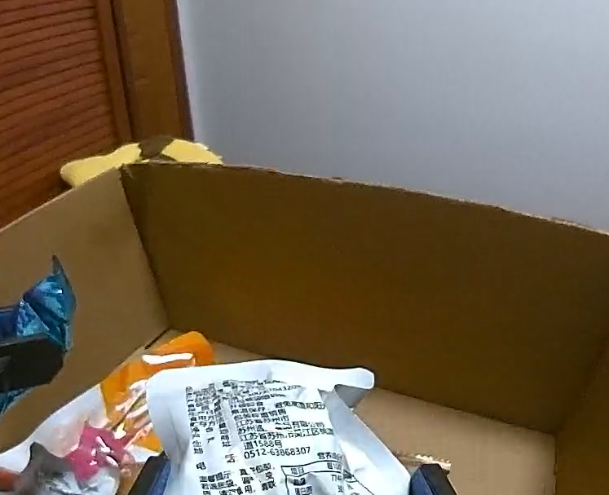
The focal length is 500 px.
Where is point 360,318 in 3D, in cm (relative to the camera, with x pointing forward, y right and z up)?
(27.4, 3.1, -3.9)

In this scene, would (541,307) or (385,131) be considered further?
(385,131)

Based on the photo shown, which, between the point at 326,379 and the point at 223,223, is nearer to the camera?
the point at 326,379

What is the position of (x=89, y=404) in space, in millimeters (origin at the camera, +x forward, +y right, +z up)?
(249, -119, -83)

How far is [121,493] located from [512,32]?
179.2 cm

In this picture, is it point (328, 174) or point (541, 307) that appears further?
point (328, 174)

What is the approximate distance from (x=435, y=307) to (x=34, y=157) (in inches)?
35.10

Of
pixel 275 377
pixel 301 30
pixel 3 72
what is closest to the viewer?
pixel 275 377

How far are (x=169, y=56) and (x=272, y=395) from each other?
209.7cm

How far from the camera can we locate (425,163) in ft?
6.233

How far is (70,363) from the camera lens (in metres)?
0.273

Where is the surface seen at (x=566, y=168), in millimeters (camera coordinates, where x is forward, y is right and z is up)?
(1667, 956, 326)

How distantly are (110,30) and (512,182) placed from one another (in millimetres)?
1456

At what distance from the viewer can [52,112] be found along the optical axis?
0.905m

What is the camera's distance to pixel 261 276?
0.962ft

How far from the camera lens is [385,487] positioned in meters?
0.102

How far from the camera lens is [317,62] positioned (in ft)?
6.182

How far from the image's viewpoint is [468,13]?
1568mm

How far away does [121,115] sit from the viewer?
42.36 inches

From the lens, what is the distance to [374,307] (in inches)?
10.47

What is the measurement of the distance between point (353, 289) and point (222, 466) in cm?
17.9

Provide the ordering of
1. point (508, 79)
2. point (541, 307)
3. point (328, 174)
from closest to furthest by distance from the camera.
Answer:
point (541, 307) → point (508, 79) → point (328, 174)
